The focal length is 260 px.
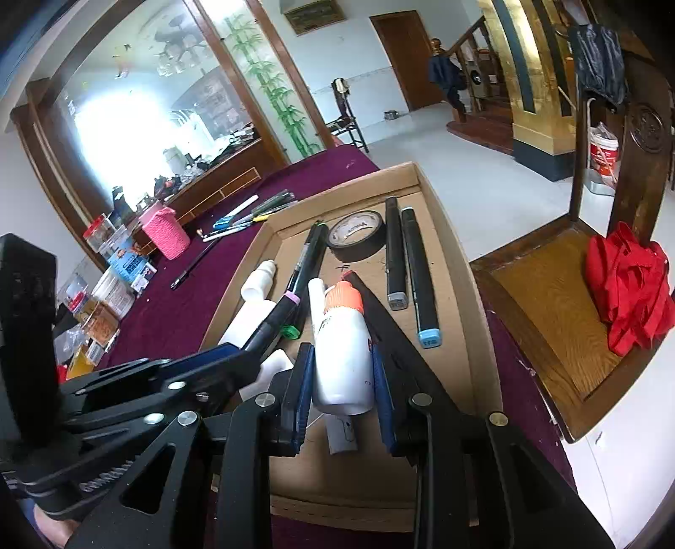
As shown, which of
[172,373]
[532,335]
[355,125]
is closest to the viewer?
[172,373]

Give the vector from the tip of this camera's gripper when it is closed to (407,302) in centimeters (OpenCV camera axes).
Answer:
(4.5, -2.5, 4.3)

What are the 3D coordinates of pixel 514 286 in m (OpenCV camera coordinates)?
(0.354, 0.000, 0.436)

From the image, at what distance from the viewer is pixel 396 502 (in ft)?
0.30

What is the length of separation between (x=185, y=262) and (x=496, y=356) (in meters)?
0.56

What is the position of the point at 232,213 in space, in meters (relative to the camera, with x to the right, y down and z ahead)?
(-0.253, -0.171, 0.565)

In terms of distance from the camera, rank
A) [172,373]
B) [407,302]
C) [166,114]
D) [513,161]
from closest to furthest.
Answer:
[172,373]
[407,302]
[166,114]
[513,161]

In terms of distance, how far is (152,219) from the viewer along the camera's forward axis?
1.543 feet

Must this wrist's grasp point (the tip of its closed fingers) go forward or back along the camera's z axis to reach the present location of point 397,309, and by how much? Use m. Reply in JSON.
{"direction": "forward", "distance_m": 0.047}

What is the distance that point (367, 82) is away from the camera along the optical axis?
3.37 meters

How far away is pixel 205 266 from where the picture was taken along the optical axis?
0.42 metres

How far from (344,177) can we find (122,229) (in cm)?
57.5

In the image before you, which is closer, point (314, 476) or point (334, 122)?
point (314, 476)

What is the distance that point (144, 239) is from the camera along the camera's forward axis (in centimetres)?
109.8

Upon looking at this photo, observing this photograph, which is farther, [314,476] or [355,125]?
[355,125]

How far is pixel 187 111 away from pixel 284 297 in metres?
1.46

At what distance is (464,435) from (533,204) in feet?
5.70

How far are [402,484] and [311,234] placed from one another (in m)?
0.26

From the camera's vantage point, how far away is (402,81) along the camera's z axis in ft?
11.07

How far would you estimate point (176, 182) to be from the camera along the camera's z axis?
108.8cm

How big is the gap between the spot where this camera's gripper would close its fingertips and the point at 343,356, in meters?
0.02

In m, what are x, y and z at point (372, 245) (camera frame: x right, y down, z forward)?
(0.030, -0.036, 0.227)

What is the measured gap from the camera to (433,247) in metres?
0.20

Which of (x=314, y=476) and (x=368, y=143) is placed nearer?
(x=314, y=476)

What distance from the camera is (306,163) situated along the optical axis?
1.972 feet

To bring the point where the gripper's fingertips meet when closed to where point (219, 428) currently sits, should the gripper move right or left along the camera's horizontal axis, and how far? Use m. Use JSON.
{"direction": "left", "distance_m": 0.040}

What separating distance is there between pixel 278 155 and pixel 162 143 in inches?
29.24
